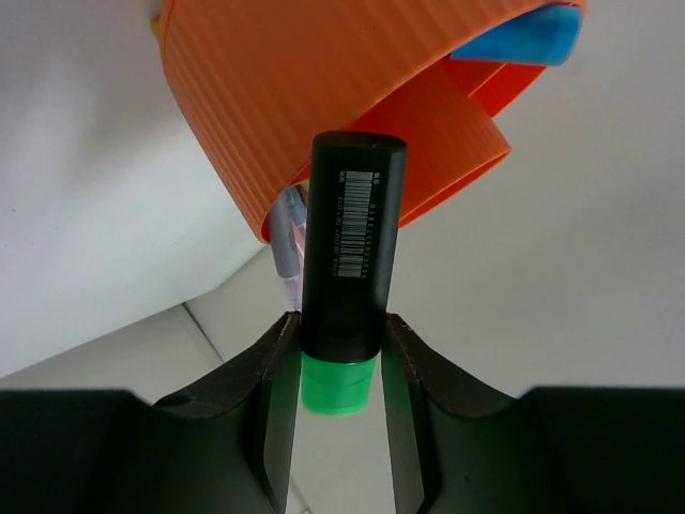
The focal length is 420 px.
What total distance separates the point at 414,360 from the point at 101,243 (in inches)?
12.38

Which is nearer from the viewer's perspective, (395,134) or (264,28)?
(264,28)

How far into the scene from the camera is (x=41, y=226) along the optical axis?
255mm

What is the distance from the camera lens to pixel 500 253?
1.612 feet

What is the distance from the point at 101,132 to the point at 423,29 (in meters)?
0.174

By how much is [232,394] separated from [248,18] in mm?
98

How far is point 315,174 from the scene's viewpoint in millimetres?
113

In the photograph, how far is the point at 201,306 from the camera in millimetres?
807

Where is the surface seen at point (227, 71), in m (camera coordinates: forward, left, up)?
(0.121, 0.032, 0.053)

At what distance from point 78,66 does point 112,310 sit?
0.445m

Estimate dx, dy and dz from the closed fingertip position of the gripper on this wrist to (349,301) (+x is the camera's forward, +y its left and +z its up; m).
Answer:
(-0.021, -0.003, 0.007)

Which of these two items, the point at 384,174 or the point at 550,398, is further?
the point at 384,174

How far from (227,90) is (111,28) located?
7.1 cm

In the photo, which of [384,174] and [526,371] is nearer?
[384,174]

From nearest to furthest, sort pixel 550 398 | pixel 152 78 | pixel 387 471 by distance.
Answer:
pixel 550 398 → pixel 152 78 → pixel 387 471

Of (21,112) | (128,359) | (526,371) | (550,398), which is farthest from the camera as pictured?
(128,359)

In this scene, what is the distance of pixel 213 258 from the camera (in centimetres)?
58.6

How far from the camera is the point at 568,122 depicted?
425mm

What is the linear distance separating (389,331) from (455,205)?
0.413 m

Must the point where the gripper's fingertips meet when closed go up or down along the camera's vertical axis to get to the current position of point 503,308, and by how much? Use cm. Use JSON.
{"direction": "down", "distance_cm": 4.4}

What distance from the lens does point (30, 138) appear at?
0.184m

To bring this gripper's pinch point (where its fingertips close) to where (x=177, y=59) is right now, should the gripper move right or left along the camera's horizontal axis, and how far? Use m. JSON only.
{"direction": "left", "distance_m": 0.053}

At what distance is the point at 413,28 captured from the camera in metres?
0.103

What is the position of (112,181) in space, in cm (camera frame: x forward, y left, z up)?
(25.6, 13.8, 4.5)

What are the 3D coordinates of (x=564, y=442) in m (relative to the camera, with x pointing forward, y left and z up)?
(0.034, -0.018, -0.015)

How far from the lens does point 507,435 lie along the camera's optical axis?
44 millimetres

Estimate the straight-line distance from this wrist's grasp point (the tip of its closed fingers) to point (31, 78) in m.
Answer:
0.145
